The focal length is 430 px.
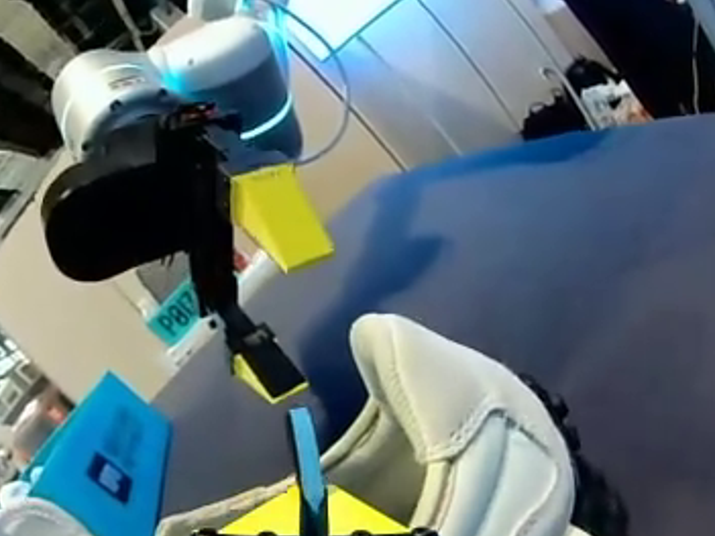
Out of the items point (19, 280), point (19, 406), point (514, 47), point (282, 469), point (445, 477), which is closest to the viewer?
point (445, 477)

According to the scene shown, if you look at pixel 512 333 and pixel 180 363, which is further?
pixel 180 363

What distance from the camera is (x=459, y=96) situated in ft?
7.544

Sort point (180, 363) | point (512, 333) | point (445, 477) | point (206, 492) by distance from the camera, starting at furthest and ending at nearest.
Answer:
1. point (180, 363)
2. point (206, 492)
3. point (512, 333)
4. point (445, 477)

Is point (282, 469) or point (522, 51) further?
point (522, 51)

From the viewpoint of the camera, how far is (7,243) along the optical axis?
1.894 meters

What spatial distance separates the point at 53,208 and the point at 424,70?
2376mm

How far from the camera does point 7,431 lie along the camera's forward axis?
287.3 centimetres

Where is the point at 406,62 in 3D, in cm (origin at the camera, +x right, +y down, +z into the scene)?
(28.7, -114.2, 218.6)

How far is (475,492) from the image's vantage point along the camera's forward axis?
9.2cm

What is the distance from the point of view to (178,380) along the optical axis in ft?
2.724

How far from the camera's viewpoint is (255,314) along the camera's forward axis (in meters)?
0.796

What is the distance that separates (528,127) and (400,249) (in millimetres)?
2147

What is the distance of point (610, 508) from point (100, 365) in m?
2.627

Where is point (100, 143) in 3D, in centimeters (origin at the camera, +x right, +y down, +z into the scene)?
(-16.8, -8.9, 24.4)

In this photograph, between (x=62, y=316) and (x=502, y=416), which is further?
(x=62, y=316)

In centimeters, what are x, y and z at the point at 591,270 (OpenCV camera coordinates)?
(15.5, -0.3, 25.6)

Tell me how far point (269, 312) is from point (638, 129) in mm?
618

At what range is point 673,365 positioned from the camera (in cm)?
15.9

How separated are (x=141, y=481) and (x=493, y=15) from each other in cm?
281.4

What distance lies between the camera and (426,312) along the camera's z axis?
366mm

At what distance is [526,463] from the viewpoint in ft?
0.331

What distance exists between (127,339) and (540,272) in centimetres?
238.2
